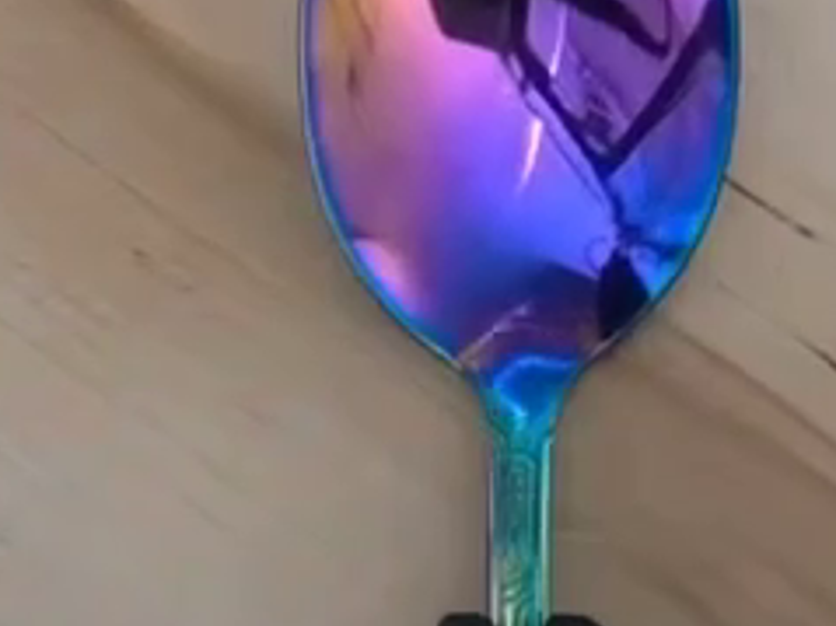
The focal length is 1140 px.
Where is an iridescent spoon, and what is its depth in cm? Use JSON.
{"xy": [519, 36], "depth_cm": 10.3}
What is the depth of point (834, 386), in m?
0.11
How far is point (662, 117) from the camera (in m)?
0.10
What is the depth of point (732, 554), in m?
0.10
